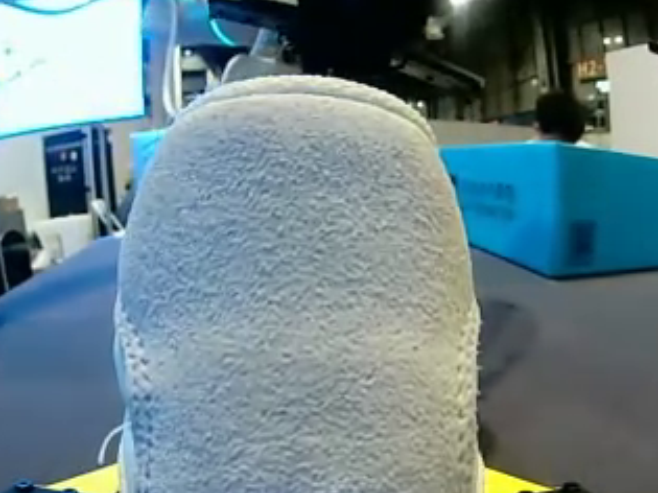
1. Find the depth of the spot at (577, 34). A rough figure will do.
About 522cm
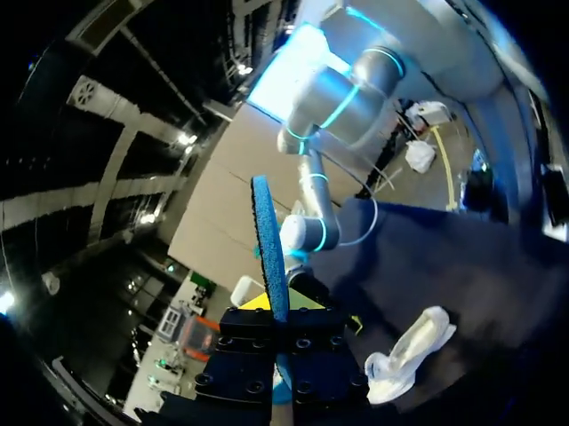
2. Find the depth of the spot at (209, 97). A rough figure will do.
About 461cm
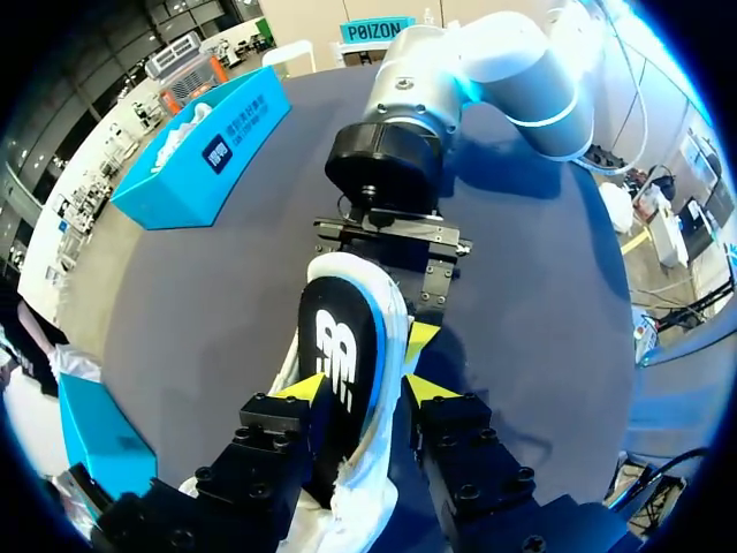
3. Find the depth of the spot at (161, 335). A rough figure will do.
About 28cm
